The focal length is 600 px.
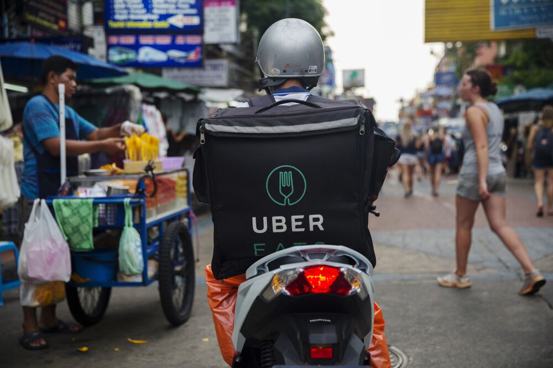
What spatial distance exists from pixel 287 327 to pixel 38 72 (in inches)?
353

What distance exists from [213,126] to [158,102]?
1111 cm

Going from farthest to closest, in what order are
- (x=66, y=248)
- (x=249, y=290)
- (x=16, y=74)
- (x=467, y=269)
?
1. (x=16, y=74)
2. (x=467, y=269)
3. (x=66, y=248)
4. (x=249, y=290)

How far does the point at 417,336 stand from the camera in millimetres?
4516

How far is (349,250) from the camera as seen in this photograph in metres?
2.30

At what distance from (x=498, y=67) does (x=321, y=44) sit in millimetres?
23488

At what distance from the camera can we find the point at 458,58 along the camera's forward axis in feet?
108

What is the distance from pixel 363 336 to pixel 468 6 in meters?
14.1

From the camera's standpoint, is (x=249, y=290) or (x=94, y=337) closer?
(x=249, y=290)

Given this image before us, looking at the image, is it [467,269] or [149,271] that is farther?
[467,269]

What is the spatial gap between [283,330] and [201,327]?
275 cm

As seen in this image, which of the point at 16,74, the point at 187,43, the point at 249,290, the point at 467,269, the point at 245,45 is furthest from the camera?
the point at 245,45

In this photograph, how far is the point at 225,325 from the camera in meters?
2.78

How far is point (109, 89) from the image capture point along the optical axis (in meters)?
10.2

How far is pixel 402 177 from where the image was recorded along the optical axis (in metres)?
15.6

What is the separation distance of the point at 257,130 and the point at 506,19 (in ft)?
44.9

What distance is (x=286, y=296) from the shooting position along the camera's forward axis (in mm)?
2164

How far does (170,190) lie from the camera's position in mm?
5227

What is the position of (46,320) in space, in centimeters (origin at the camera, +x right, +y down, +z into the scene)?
(-181, 107, 475)

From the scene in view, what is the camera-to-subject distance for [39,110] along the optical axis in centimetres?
455

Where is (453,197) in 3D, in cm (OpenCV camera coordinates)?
(441, 34, 1509)

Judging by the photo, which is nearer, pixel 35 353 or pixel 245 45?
pixel 35 353

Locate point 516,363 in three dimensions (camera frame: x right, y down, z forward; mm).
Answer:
(1551, 1161, 3912)
